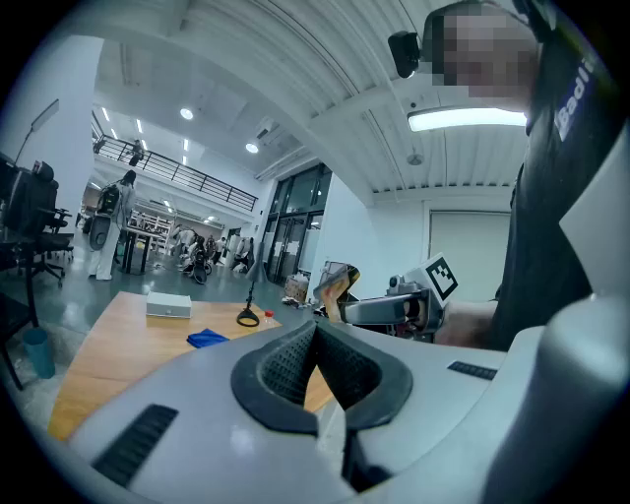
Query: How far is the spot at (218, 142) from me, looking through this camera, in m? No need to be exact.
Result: 4.0 m.
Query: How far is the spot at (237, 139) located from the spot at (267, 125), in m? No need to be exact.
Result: 1.4 m.
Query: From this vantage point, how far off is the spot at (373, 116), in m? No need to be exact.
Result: 1.3 m.
